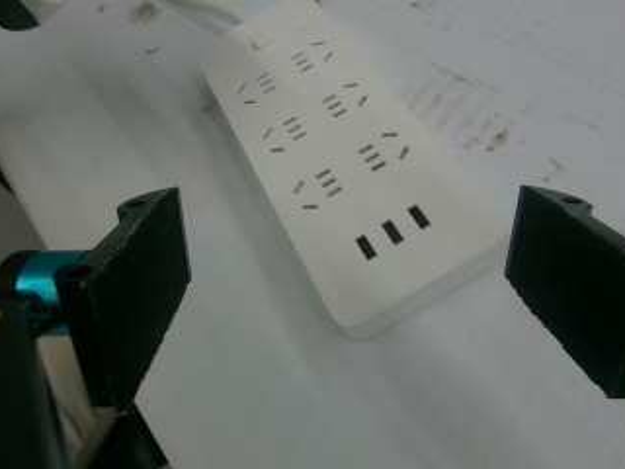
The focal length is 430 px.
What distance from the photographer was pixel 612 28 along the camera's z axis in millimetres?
245

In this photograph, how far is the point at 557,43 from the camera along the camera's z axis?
0.820 ft

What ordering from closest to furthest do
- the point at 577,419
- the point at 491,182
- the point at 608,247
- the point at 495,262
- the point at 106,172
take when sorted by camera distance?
the point at 608,247, the point at 577,419, the point at 495,262, the point at 491,182, the point at 106,172

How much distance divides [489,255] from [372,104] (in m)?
0.10

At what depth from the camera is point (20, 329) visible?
6.4 centimetres

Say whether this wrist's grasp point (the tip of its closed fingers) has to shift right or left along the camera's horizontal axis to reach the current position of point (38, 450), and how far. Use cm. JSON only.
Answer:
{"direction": "left", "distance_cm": 3.8}

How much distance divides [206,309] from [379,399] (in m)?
0.10

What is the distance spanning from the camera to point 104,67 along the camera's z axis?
1.149ft

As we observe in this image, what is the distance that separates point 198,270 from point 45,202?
14.2 centimetres

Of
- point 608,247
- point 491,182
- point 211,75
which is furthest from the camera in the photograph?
point 211,75

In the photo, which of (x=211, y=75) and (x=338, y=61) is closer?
(x=338, y=61)

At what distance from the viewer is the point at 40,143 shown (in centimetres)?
33.1

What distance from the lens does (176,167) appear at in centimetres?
28.4

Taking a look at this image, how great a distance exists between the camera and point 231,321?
0.23 m

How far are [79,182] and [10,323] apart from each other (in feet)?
0.89

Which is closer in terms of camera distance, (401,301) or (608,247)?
(608,247)

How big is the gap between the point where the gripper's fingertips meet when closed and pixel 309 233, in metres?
0.09

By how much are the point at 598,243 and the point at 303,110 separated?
7.23 inches

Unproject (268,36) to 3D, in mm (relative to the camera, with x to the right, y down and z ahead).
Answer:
(-28, -127, 270)

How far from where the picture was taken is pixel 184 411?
0.706ft

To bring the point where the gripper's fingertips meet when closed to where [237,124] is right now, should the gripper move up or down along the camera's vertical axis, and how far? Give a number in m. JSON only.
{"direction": "up", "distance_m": 0.071}

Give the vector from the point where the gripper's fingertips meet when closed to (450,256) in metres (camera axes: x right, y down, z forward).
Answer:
(0.050, 0.003, 0.071)

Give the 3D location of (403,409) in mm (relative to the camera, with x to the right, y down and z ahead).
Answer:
(41, 79, 191)

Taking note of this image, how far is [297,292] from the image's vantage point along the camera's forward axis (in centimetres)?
22.6

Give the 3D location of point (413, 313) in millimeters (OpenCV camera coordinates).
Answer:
(49, 39, 207)

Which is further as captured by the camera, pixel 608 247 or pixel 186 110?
pixel 186 110

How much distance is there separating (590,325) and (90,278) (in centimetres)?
9.3
